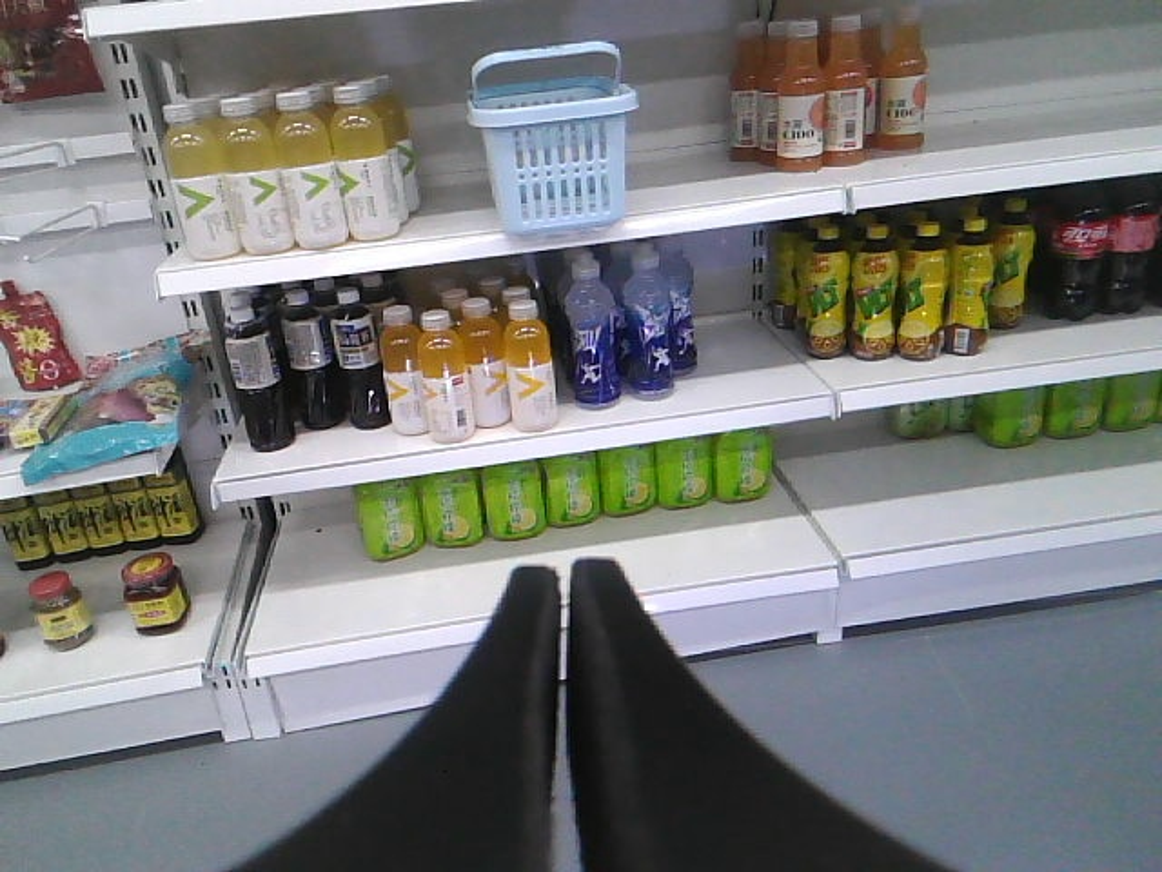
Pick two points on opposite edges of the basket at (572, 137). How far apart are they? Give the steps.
Actual size ≈ 16.7 cm
Opposite edges: (483, 148), (626, 131)
Size in the image = √((626 - 483)² + (148 - 131)²) = 144 px
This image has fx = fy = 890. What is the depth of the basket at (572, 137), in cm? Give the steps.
Distance = focal length · actual size / size in the image = 890 · 16.7 / 144 = 103.2 cm
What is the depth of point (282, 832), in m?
1.183
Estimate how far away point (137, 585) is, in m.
1.292
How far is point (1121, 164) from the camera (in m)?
1.196
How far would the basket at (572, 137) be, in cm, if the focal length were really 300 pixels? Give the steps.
Distance = focal length · actual size / size in the image = 300 · 16.7 / 144 = 34.8 cm
